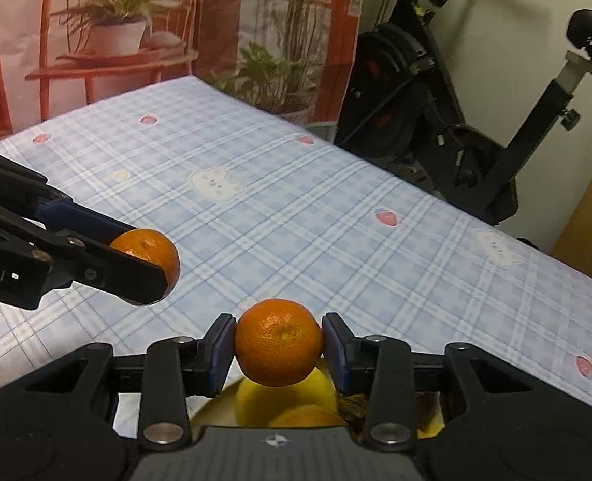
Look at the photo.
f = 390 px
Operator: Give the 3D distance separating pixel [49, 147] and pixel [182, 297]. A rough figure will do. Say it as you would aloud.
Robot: three hundred two millimetres
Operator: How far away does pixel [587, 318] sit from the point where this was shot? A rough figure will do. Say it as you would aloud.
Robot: three hundred twenty-three millimetres
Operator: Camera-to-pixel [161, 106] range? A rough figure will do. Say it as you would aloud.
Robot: five hundred twenty-three millimetres
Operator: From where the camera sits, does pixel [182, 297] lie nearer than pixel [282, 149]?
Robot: yes
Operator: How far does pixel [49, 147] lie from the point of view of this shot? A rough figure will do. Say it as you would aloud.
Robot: four hundred eight millimetres
